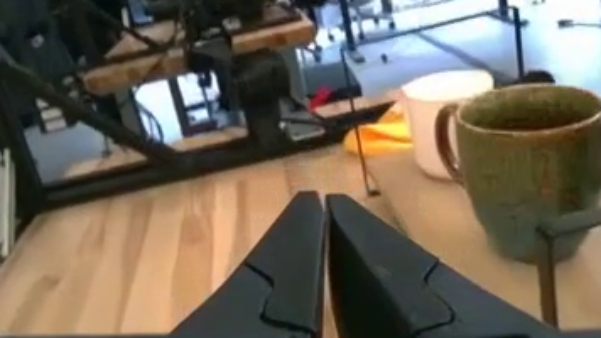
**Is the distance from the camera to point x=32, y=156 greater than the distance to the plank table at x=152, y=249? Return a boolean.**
True

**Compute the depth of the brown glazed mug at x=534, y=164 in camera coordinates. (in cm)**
Estimated at 37.6 cm.

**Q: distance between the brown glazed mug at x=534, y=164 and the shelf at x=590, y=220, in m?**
About 0.155 m, straight-line.

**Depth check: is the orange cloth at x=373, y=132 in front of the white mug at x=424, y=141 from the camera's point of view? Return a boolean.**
False

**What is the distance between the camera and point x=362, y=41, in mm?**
4535 mm or so.

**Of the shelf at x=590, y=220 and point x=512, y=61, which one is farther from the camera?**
Point x=512, y=61, it's more distant.

